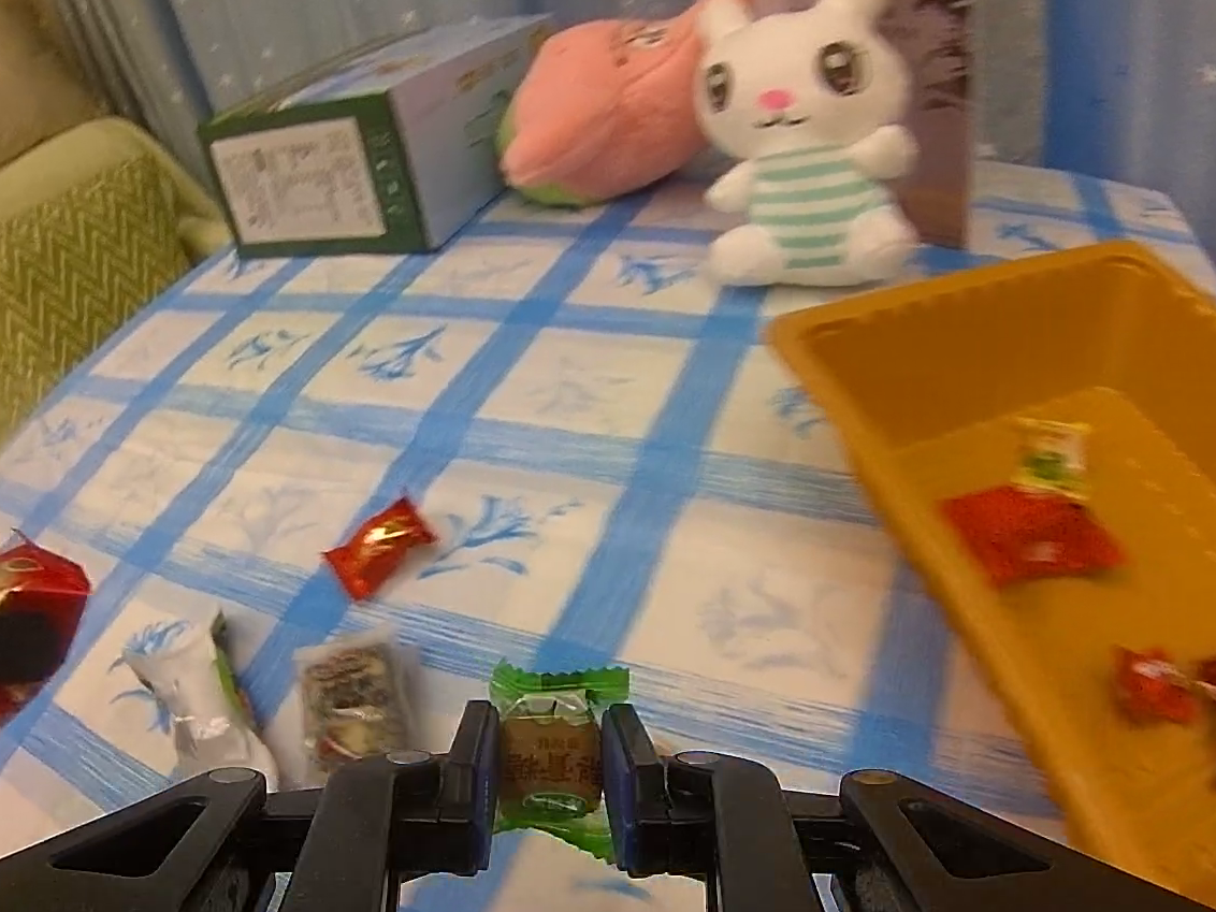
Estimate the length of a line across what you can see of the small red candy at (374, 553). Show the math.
Actual span ≈ 4.4 cm
Opposite edges: (339, 582), (420, 516)
Span in pixels = √((420 − 339)² + (582 − 516)²) = 104 px
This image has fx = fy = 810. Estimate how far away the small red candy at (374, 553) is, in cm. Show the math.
Distance from the camera = focal length × actual span / span in pixels = 810 × 4.4 / 104 = 34.3 cm
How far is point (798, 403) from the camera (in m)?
0.362
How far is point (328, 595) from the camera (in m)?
0.337
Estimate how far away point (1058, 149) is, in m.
0.524
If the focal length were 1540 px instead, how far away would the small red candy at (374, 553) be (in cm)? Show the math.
Distance from the camera = focal length × actual span / span in pixels = 1540 × 4.4 / 104 = 65.2 cm
